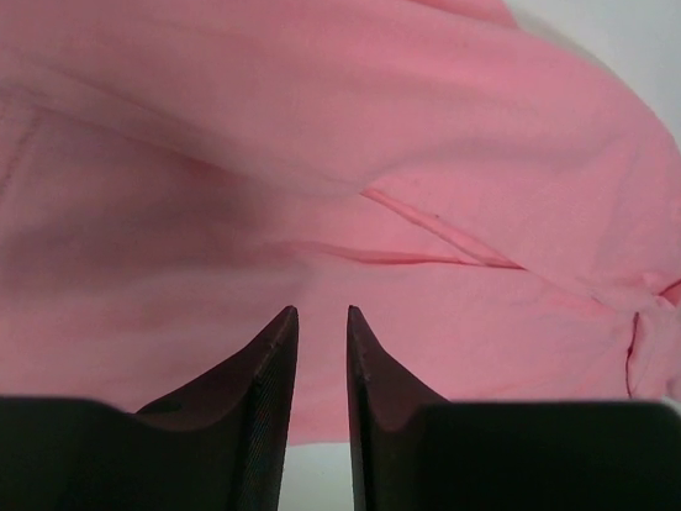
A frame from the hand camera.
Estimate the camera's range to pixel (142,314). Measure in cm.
15.4cm
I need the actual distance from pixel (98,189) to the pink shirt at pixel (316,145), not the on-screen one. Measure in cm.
6.4cm
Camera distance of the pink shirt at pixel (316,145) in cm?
15.0cm
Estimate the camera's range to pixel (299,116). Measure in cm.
14.5cm
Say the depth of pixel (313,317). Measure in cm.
19.3cm
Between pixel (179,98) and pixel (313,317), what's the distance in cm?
9.8cm
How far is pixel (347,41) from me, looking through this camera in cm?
14.3cm
